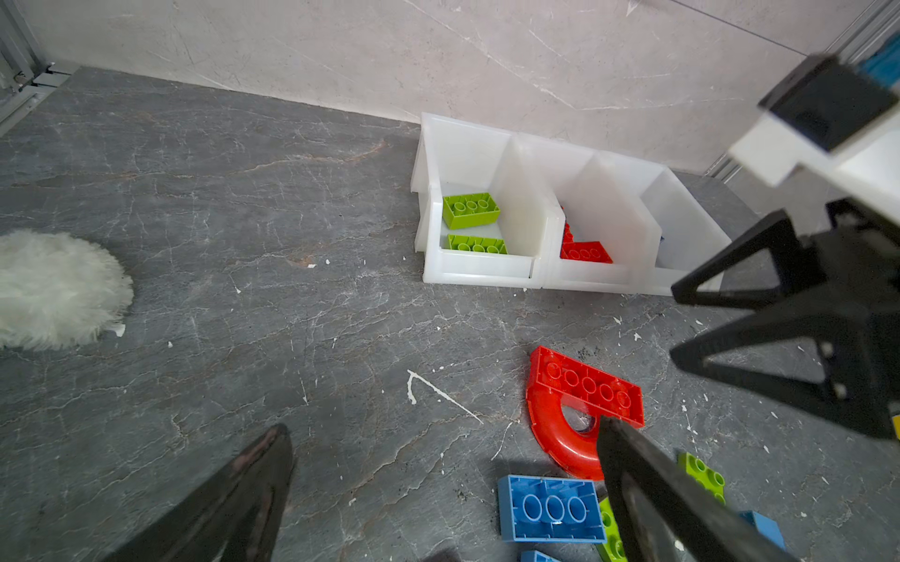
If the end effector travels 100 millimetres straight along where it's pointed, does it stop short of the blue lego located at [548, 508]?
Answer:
No
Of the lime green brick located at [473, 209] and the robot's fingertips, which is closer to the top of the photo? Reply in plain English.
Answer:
The lime green brick located at [473, 209] is closer to the top edge than the robot's fingertips.
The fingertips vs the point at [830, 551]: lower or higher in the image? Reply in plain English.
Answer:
The fingertips are higher in the image.
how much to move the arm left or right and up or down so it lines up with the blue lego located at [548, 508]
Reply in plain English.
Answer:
Translate 67 millimetres right and 140 millimetres down.
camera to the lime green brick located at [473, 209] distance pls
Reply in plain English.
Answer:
356 millimetres, roughly.
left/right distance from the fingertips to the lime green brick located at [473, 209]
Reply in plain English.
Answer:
Approximately 31 millimetres right.
